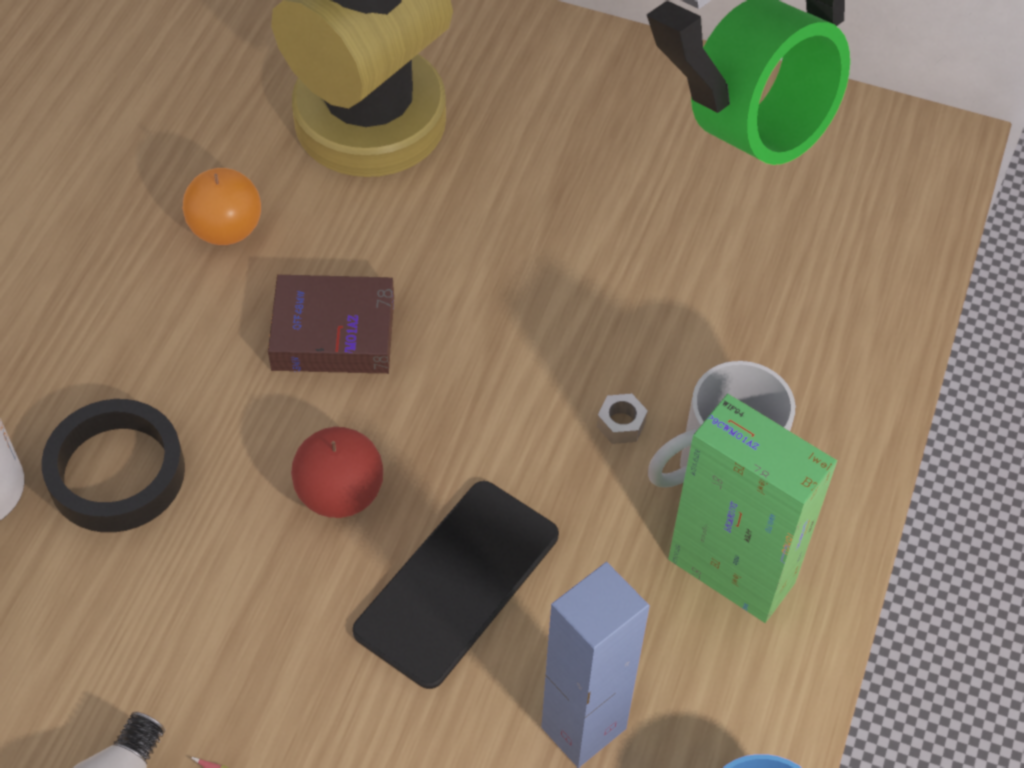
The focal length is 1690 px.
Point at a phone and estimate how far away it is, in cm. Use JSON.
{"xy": [455, 584], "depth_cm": 117.9}
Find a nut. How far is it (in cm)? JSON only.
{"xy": [623, 407], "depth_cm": 126.2}
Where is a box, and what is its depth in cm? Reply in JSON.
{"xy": [592, 663], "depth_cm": 97.5}
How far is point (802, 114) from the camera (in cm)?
107.9
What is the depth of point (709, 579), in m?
1.181
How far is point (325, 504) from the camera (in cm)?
117.8
